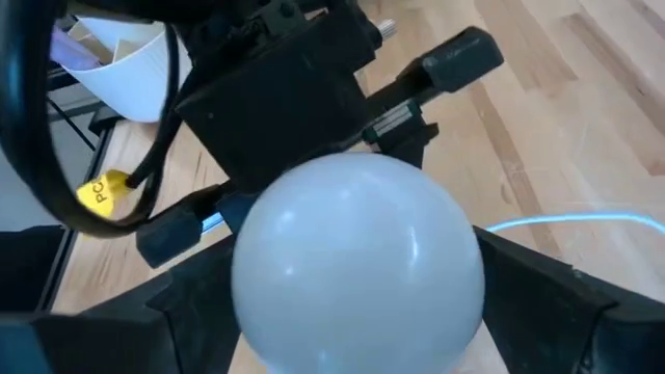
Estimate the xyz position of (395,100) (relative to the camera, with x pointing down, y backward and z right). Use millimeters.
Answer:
(-40, -155, 28)

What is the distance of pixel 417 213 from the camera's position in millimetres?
76

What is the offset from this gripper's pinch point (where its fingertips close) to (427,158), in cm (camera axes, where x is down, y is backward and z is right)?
(-4.3, -17.5, 6.9)

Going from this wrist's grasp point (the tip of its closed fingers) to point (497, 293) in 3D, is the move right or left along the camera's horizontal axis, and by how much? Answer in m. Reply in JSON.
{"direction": "right", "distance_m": 0.032}

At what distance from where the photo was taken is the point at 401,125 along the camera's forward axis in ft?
0.500

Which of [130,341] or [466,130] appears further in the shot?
[466,130]

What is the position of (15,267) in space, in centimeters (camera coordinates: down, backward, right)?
(8.1, -33.7, -32.2)

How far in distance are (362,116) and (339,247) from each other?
4.2 cm

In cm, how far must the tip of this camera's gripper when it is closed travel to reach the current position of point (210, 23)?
10.5

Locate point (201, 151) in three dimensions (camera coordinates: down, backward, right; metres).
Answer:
(-0.039, -0.359, -0.142)

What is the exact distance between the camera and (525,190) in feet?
0.813

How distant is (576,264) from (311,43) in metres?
0.224

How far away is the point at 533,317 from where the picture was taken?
75mm

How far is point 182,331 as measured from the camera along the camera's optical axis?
0.203 ft

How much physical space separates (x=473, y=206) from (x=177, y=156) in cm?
30.2

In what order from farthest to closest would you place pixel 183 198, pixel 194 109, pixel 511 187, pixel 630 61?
pixel 630 61
pixel 511 187
pixel 183 198
pixel 194 109

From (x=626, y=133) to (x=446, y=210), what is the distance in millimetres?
261

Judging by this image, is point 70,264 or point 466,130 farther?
point 70,264

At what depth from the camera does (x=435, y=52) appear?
0.141 metres

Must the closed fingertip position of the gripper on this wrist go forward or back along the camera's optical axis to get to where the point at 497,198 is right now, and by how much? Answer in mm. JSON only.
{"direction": "forward", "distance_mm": 141}

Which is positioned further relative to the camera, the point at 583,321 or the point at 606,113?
the point at 606,113

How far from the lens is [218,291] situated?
7.6 centimetres

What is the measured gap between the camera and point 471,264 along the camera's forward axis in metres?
0.078

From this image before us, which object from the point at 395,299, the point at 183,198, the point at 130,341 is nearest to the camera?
the point at 130,341

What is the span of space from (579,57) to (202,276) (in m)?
0.360

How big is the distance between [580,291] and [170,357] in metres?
0.076

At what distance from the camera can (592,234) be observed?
0.725 feet
